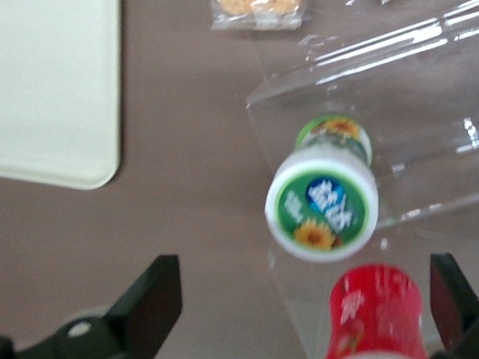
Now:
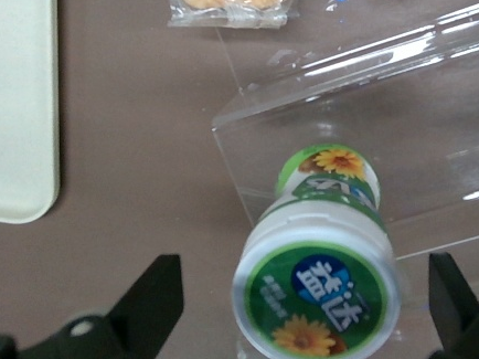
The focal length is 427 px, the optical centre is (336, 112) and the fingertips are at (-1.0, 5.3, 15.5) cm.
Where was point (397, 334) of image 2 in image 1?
[382, 244]
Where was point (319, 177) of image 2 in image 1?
[325, 135]
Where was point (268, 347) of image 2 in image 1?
[291, 243]
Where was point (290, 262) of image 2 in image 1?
[304, 182]
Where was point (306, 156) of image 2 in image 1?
[316, 123]
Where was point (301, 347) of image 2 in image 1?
[313, 242]
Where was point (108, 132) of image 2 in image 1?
[160, 115]
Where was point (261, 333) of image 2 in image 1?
[286, 233]
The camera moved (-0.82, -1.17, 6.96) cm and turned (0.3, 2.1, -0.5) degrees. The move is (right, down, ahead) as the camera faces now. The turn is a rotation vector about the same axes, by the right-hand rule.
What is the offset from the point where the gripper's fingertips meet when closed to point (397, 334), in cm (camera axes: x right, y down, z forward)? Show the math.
Match in image 1: (382, 244)
Lens distortion: small
Corrected for the turn = (382, 244) rotated by (-0.3, -2.1, 0.5) degrees = (365, 246)
Shift in y = 246 - 334 = -88 px
Pixels from centre = 246 - 112 = 134 px
Depth = (focal length × move down - pixels from centre × move ahead) / shift = (427 × (-1.17) - 134 × 6.96) / (-88) = (-499.59 - 932.64) / (-88) = -1432.23 / (-88) = 16.3 cm
Right of the camera = (x - centre x) × depth / focal length = (397 - 336) × 16.3 / 427 = 2.3 cm
Down from the camera = (y - centre y) × depth / focal length = (334 - 112) × 16.3 / 427 = 8.5 cm
From the fingertips = (right, down, depth) - fingertips = (2.3, 8.5, 16.3) - (-1.0, 5.3, 15.5) = (3.3, 3.2, 0.8) cm
Between the fingers? no
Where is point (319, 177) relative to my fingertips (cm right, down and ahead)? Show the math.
Match in image 1: (325, 135)
Lens distortion: small
Corrected for the turn = (325, 135) rotated by (-0.3, -2.1, 0.5) degrees = (309, 137)
Shift in y = 137 - 177 = -40 px
Pixels from centre = 137 - 112 = 25 px
Depth = (focal length × move down - pixels from centre × move ahead) / shift = (427 × (-1.17) - 25 × 6.96) / (-40) = (-499.59 - 174) / (-40) = -673.59 / (-40) = 16.8 cm
Right of the camera = (x - centre x) × depth / focal length = (319 - 336) × 16.8 / 427 = -0.7 cm
Down from the camera = (y - centre y) × depth / focal length = (177 - 112) × 16.8 / 427 = 2.6 cm
From the fingertips = (right, down, depth) - fingertips = (-0.7, 2.6, 16.8) - (-1.0, 5.3, 15.5) = (0.3, -2.7, 1.3) cm
Between the fingers? no
